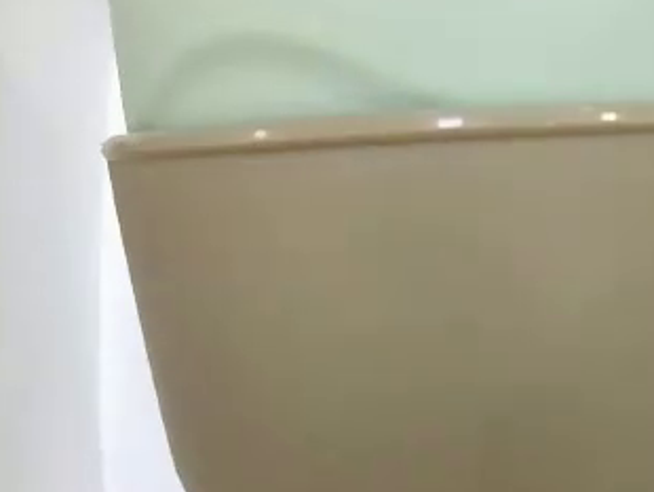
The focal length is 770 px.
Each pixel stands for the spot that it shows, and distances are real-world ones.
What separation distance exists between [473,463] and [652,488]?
0.019 metres

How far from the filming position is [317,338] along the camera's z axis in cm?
6.2

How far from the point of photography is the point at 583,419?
0.201ft

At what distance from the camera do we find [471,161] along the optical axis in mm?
55

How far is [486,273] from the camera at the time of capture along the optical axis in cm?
5.7

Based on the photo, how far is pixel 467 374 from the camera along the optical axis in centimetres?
6.0

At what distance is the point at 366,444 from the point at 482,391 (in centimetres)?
1.1

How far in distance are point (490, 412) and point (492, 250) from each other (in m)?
0.014

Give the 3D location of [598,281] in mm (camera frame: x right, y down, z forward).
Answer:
(21, 3, 58)

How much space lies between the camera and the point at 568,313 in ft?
0.191

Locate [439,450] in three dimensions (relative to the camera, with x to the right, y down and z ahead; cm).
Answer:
(0.9, 1.7, 6.2)

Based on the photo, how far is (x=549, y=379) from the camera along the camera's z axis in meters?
0.060

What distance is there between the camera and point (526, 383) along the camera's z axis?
0.060m

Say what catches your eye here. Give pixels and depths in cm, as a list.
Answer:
- tan cup (454, 444): 6.2 cm
